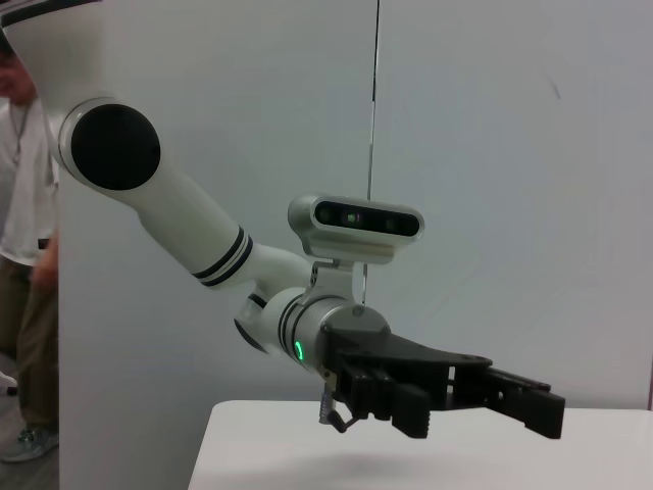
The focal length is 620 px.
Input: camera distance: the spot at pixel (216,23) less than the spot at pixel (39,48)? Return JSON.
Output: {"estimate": false}
